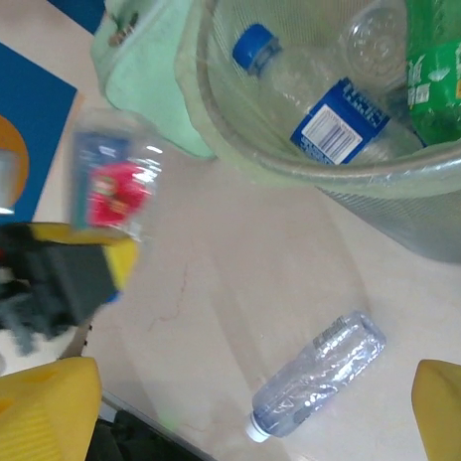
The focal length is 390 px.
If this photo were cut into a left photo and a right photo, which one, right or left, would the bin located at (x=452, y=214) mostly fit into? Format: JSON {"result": "right"}
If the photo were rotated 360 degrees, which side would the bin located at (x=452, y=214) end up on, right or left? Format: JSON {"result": "right"}
